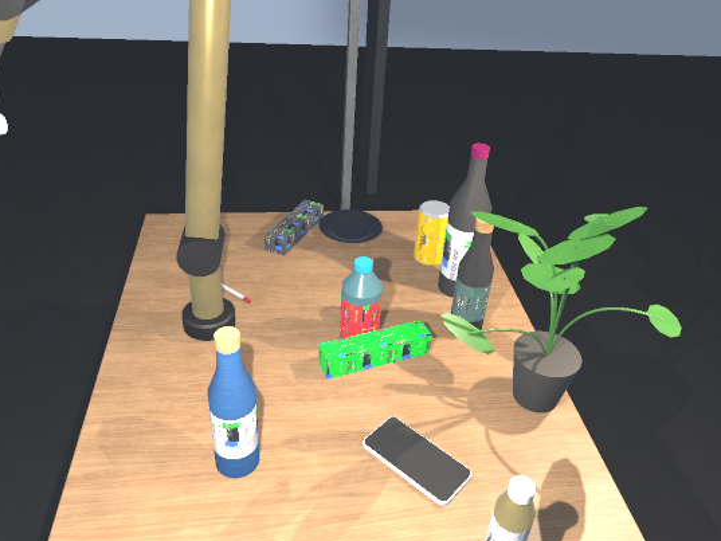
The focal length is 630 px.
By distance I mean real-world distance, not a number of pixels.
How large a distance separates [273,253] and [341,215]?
0.201 meters

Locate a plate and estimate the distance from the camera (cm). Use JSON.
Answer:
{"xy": [351, 226], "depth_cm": 141.0}

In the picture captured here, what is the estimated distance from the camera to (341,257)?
1.317m

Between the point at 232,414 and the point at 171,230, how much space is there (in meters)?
0.671

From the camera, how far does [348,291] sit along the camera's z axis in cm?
103.4

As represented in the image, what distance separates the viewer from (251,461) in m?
0.868

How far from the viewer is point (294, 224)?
1.344 metres

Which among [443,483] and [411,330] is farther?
[411,330]

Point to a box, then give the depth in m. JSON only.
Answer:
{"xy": [373, 349], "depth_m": 1.032}

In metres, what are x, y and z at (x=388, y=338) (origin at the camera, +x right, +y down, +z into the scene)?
(0.047, 0.113, 1.053)

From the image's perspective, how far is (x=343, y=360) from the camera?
40.09 inches

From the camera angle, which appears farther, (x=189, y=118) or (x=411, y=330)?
(x=411, y=330)

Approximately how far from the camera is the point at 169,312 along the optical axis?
114.7cm

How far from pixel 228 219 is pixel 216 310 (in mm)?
382

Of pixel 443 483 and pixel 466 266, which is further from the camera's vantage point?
pixel 466 266

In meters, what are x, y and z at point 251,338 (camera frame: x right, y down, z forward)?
(-0.187, 0.117, 1.100)

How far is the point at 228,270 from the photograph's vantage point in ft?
4.127

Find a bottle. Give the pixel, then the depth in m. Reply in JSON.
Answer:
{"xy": [510, 525], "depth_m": 0.727}

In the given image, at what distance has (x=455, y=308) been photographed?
1104 mm

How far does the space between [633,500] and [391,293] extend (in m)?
1.112
